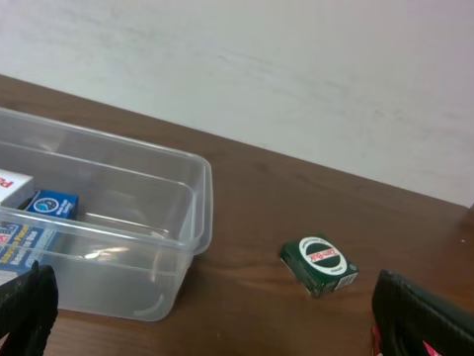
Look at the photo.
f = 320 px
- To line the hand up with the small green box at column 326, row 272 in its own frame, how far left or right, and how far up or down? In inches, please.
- Move 4.6 in to the right and 6.2 in down.
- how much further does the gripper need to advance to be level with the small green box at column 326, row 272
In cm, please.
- Estimated 19.1 cm.
